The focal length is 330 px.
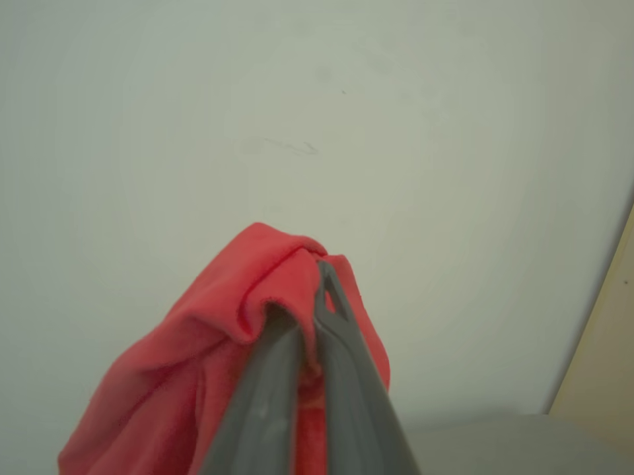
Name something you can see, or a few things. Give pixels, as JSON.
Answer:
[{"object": "clothing", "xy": [164, 369]}]

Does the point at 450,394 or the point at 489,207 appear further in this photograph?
the point at 450,394

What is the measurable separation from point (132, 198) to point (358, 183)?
13.20 inches

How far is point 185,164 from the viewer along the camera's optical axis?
1.513 ft

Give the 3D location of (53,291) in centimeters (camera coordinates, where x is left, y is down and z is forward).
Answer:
(37.6, 7.6, 44.6)

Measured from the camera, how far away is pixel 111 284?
46.7cm

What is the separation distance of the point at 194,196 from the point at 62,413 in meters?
0.410

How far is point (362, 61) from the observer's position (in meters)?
0.472

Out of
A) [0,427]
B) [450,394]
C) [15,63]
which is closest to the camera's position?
[15,63]

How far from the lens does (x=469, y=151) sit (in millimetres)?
559

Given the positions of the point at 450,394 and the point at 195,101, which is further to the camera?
the point at 450,394

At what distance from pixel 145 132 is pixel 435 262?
1.692 feet

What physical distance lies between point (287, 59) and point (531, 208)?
538 millimetres

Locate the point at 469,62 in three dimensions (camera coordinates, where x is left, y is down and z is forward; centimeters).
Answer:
(-24.1, -27.7, 51.2)

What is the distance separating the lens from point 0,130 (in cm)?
39.2

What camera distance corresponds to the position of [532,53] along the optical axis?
53.5 centimetres

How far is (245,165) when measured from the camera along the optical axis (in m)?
0.479

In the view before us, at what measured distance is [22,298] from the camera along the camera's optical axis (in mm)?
435
